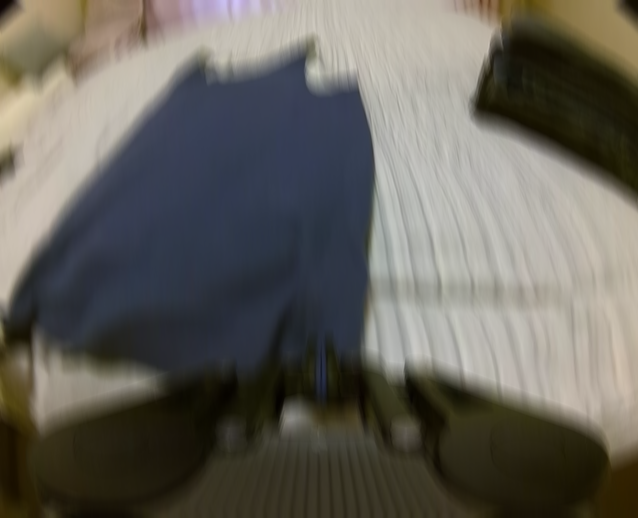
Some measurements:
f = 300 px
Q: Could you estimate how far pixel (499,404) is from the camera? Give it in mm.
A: 61
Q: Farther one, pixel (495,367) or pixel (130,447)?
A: pixel (495,367)
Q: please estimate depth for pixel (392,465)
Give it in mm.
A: 46
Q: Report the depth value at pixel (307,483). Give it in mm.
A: 42
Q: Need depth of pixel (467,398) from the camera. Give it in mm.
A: 71
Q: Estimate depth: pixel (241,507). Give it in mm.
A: 36
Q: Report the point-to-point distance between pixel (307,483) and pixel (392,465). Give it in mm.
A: 16
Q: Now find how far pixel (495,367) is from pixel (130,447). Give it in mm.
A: 224
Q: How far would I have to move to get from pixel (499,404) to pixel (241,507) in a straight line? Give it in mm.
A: 64
